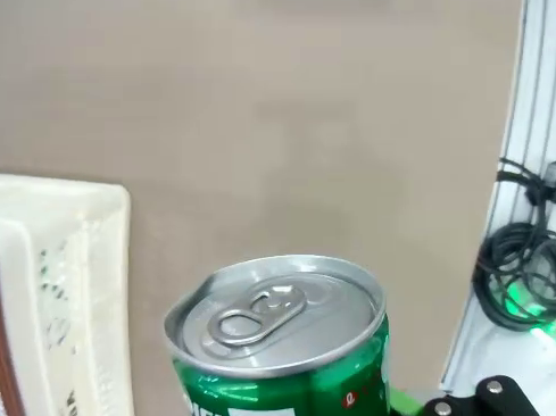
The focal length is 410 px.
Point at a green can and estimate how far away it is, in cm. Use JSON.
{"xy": [278, 342], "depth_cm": 10.2}
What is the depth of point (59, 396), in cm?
23.8
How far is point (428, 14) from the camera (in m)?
0.32
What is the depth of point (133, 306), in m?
0.40
